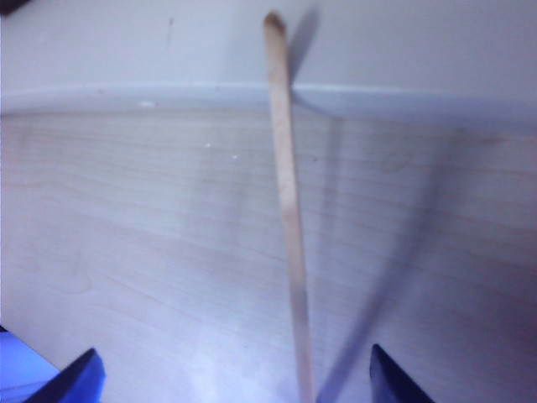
How far are the pincers' tips from the stick? Answer in centimetres. Answer in JSON.
Answer: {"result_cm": 8.6}
